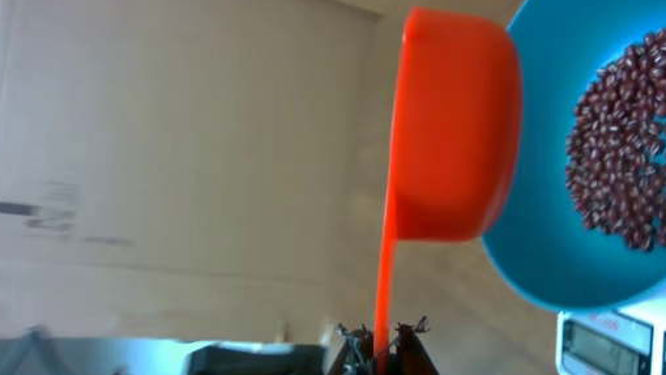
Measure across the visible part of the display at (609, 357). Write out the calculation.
Actual span ≈ 4.6 cm
Edges: (571, 338), (638, 371)
Apparent span = √((638 − 571)² + (371 − 338)²) = 75 px
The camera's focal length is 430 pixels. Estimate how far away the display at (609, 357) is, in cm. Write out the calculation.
Distance = focal length × actual span / apparent span = 430 × 4.6 / 75 = 26.4 cm
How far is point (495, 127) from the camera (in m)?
0.09
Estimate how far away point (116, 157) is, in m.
0.80
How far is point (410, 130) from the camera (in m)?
0.09
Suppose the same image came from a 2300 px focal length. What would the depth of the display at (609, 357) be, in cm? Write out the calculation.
Distance = focal length × actual span / apparent span = 2300 × 4.6 / 75 = 141.1 cm
